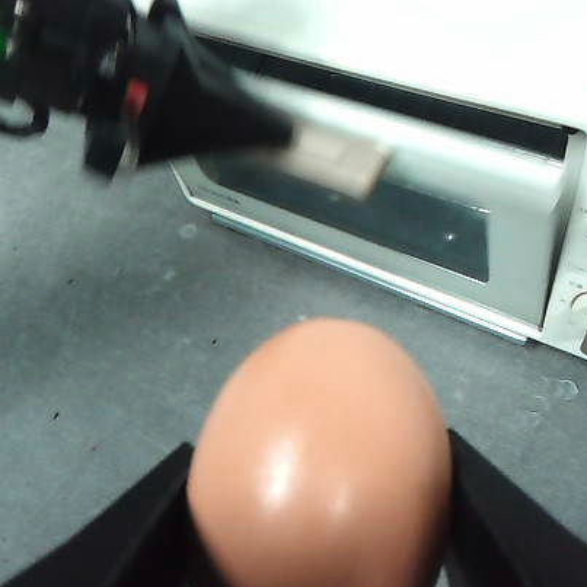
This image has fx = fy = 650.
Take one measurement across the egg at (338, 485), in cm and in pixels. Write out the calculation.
Real span: about 3.9 cm
Opposite edges: (188, 485), (450, 485)
Span in the image = 450 - 188 = 262 px
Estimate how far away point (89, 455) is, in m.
0.45
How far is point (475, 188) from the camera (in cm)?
33.7
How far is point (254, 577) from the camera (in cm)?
8.6
